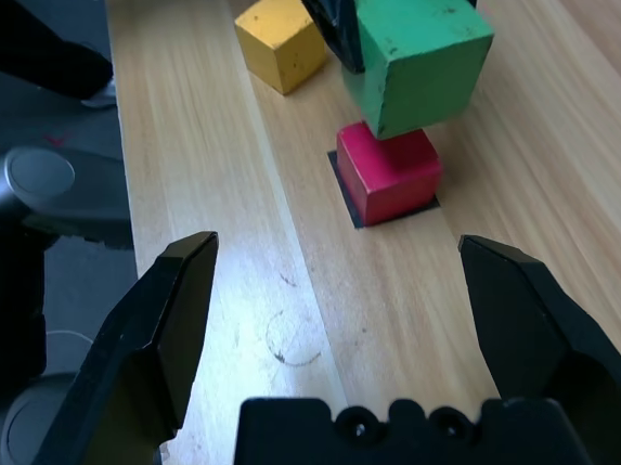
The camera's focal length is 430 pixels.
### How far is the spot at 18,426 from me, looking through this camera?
approximately 34.6 centimeters

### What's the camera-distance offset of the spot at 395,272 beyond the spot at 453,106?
approximately 5.0 centimeters

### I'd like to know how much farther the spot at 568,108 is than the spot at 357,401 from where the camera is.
approximately 5.7 centimeters

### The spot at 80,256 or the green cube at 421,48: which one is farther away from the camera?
the spot at 80,256

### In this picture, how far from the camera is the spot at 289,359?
approximately 20.8 centimeters

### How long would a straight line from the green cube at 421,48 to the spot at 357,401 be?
approximately 15.2 centimeters

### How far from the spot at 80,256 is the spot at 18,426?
approximately 76.9 centimeters

